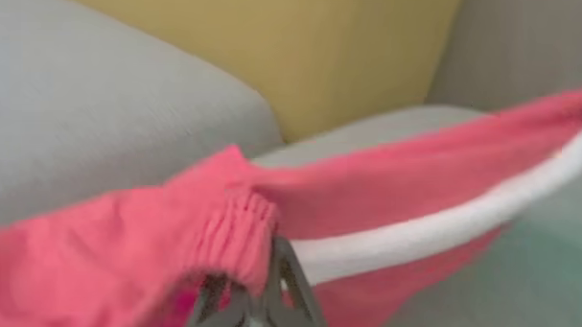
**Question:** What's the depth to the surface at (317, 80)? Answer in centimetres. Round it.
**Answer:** 64

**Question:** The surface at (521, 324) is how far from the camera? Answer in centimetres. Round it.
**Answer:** 25

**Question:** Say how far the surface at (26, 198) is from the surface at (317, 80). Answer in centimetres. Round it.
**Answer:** 39

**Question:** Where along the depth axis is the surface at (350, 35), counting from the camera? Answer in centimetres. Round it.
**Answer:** 61

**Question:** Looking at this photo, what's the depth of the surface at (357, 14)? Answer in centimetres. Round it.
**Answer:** 60

